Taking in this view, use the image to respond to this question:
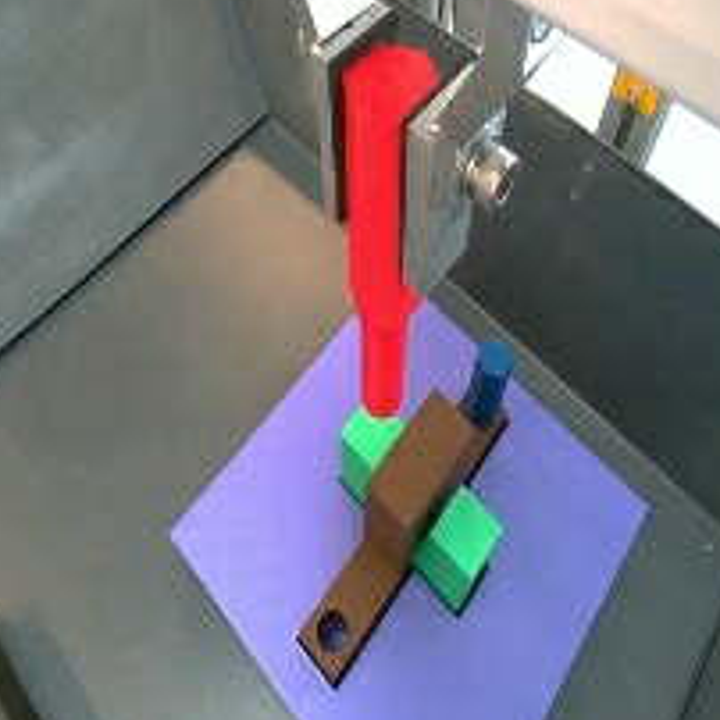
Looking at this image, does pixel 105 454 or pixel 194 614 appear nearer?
pixel 194 614

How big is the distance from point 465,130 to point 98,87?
50.2cm

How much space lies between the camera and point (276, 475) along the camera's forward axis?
0.384 m

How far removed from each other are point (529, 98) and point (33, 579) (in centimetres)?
44.4

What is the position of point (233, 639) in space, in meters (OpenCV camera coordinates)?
(-0.089, 0.148, 0.393)

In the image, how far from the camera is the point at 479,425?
0.384 metres

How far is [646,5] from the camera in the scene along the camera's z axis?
0.062m

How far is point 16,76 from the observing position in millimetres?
473

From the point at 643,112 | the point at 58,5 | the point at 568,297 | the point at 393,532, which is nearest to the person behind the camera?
the point at 393,532

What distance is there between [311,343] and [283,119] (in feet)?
0.690

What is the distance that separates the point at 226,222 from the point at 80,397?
0.179 m

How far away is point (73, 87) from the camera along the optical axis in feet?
1.628

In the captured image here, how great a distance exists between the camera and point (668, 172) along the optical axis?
1.858 feet

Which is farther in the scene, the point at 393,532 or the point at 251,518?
the point at 251,518

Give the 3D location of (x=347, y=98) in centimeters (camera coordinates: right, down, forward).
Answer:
(-0.3, -4.4, 12.3)

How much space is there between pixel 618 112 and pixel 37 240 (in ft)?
1.933

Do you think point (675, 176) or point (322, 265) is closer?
point (322, 265)

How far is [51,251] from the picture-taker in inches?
19.51

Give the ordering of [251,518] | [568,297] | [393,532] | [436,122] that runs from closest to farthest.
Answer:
[436,122], [393,532], [251,518], [568,297]

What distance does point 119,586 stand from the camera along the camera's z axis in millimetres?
407

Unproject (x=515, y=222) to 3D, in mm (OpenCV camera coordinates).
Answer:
(124, -83, 443)

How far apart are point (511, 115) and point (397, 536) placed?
24.5 centimetres

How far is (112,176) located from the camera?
0.518 metres
